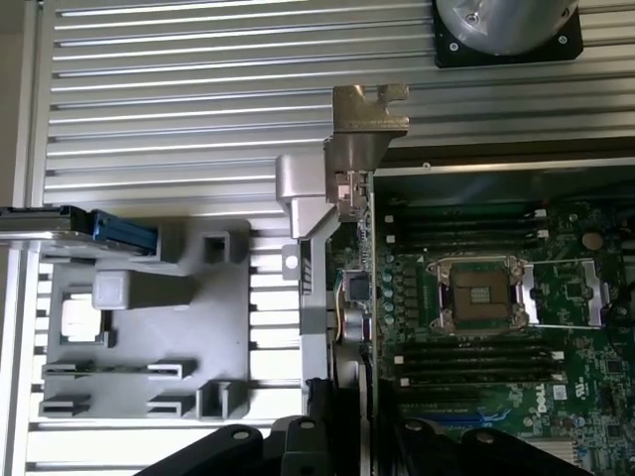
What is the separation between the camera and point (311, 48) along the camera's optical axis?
455 mm

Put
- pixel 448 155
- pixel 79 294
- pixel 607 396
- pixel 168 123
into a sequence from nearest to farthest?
pixel 448 155
pixel 607 396
pixel 79 294
pixel 168 123

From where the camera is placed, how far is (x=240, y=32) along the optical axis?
1.520 feet

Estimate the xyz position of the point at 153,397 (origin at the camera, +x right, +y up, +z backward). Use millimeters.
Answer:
(-169, -160, -401)

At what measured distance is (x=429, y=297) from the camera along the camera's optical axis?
1.273 ft

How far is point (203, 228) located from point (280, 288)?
0.349 ft

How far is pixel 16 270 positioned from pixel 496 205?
0.530 meters

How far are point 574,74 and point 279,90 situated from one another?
33.2cm

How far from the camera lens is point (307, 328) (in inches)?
9.67

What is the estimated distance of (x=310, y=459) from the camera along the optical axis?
8.6 centimetres

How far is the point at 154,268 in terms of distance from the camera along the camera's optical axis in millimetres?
419

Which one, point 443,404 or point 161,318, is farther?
point 161,318

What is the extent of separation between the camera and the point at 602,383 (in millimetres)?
369

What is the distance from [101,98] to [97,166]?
8.3 cm

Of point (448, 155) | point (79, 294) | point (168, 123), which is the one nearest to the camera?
point (448, 155)

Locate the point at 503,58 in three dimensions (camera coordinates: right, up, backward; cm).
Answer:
(20.9, 20.7, -43.2)

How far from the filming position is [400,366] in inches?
14.65

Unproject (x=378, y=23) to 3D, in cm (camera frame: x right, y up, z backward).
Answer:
(7.3, 25.8, -45.5)

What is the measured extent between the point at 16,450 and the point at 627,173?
627 mm

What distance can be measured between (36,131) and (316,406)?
1.702 feet

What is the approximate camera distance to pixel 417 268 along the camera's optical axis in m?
0.393

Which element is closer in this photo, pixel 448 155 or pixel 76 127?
pixel 448 155

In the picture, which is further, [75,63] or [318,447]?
[75,63]
